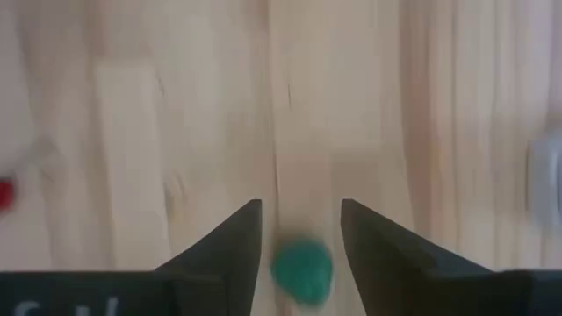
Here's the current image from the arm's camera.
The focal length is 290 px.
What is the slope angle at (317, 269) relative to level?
About 23°.
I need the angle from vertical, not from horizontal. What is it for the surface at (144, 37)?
About 90°.
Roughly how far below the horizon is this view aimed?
About 80°.
